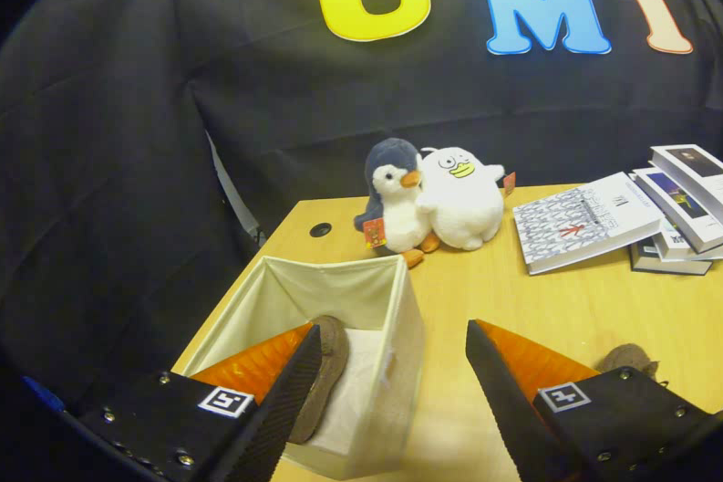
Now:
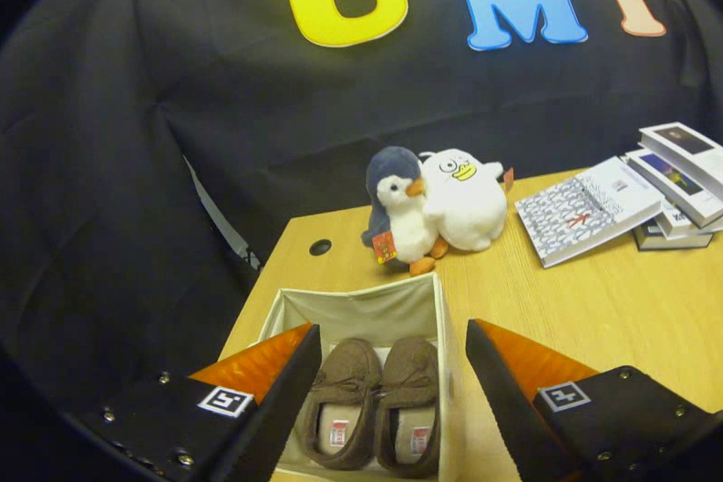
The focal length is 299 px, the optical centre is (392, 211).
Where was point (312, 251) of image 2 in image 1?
[312, 233]
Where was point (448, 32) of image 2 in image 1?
[468, 34]
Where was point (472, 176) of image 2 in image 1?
[469, 175]
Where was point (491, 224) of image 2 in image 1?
[484, 224]
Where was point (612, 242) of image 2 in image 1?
[604, 257]
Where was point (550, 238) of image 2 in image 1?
[539, 245]
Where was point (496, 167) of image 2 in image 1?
[497, 170]
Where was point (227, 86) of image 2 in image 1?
[253, 70]
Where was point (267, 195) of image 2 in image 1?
[280, 176]
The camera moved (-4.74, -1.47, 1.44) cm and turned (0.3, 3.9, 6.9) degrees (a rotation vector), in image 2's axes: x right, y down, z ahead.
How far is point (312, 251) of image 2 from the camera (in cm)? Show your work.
In image 1: (312, 233)
Lens distortion: too large to triangulate
Depth by eye ≈ 65.1 cm
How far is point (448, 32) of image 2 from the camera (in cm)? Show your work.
In image 1: (468, 34)
Lens distortion: too large to triangulate
Depth by eye ≈ 60.6 cm
